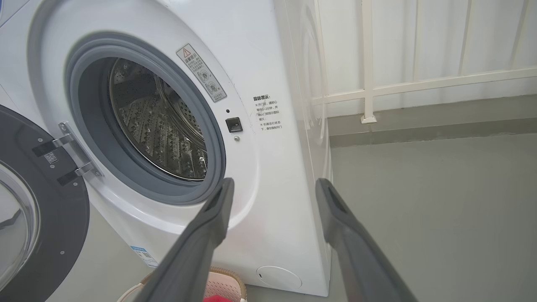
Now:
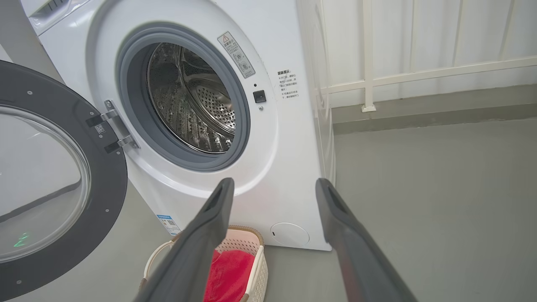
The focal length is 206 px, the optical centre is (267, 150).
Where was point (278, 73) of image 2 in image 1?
[254, 98]
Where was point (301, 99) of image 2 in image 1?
[285, 131]
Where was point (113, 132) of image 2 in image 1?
[71, 159]
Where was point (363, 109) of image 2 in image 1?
[362, 120]
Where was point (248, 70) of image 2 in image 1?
[218, 93]
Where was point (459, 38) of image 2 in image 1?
[466, 45]
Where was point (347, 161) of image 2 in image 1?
[345, 179]
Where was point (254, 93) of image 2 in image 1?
[227, 120]
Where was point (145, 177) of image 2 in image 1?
[112, 208]
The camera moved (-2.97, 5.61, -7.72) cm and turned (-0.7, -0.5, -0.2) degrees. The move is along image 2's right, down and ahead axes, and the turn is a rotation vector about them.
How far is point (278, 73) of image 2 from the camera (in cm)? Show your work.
In image 1: (254, 98)
Lens distortion: small
Without the rotation = (254, 98) rotated by (0.7, 0.5, 0.2) degrees = (256, 95)
Shift in x = 256 - 278 = -22 px
Pixels from centre = 256 - 267 = -11 px
Depth = (focal length * move right - pixels from centre * move ahead) / shift = (206 * (-2.97) - (-11) * (-7.72)) / (-22) = (-611.82 - 84.92) / (-22) = -696.74 / (-22) = 31.7 cm
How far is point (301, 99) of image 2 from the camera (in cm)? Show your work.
In image 1: (285, 131)
Lens distortion: small
Without the rotation = (285, 131) rotated by (0.7, 0.5, 0.2) degrees = (287, 129)
Shift in y = 129 - 99 = 30 px
Pixels from centre = 129 - 150 = -21 px
Depth = (focal length * move down - pixels from centre * move ahead) / shift = (206 * 5.61 - (-21) * (-7.72)) / 30 = (1155.66 - 162.12) / 30 = 993.54 / 30 = 33.1 cm
